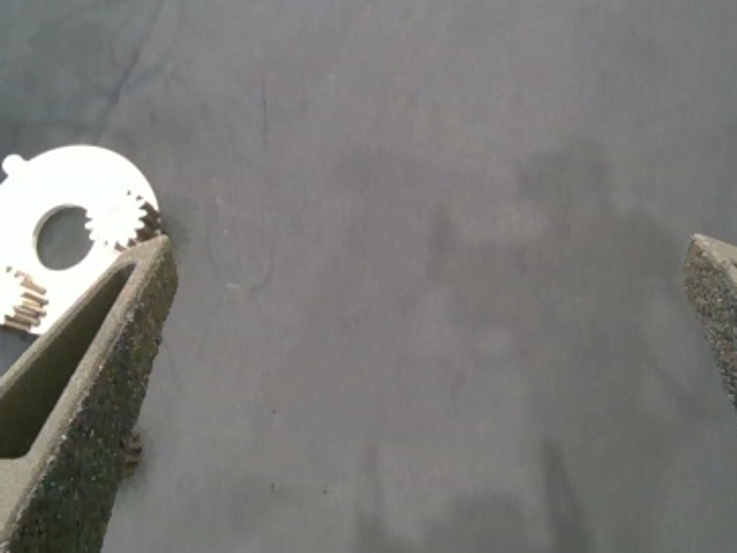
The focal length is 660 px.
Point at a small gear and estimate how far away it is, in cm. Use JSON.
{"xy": [5, 295], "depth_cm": 42.3}
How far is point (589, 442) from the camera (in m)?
0.382
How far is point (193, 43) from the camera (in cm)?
49.4
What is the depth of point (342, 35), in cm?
47.7
